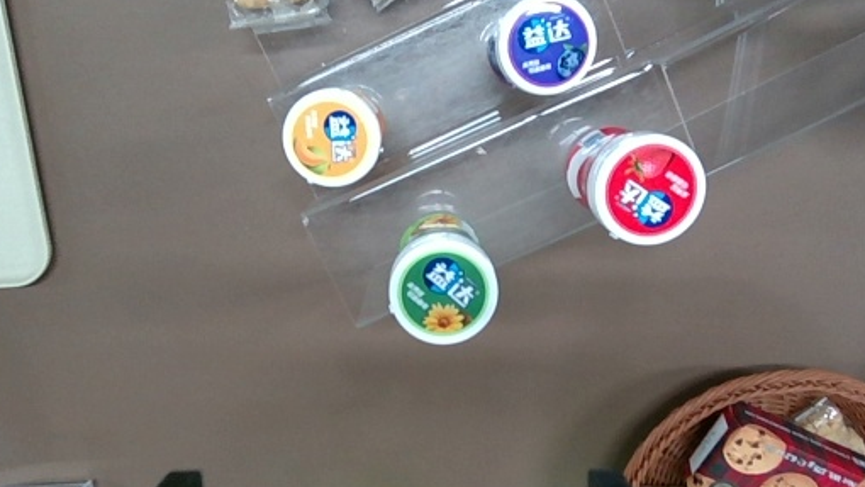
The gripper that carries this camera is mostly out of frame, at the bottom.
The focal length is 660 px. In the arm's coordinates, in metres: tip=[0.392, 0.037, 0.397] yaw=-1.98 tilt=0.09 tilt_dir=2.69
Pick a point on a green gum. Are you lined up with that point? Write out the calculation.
Green gum: pixel (443, 291)
Spot straight below the gripper: (426, 282)
Gap right in the image ~ 0.009 m
Gap up in the image ~ -0.005 m
Image right, in the arm's axes = (cos(yaw), sin(yaw)) = (cos(-1.98), sin(-1.98)) = (-0.398, -0.917)
Image up, in the arm's axes = (-sin(yaw), cos(yaw)) = (0.917, -0.398)
Move = gap right * image right + gap up * image up = 0.009 * (-0.398, -0.917) + (-0.005) * (0.917, -0.398) = (-0.008, -0.006) m
New position = tip + move = (0.392, 0.037) + (-0.008, -0.006) = (0.384, 0.031) m
Distance to move = sqrt((-0.008)**2 + (-0.006)**2) = 0.010 m
Lined up (within 0.02 m)? 0.010 < 0.02, so yes
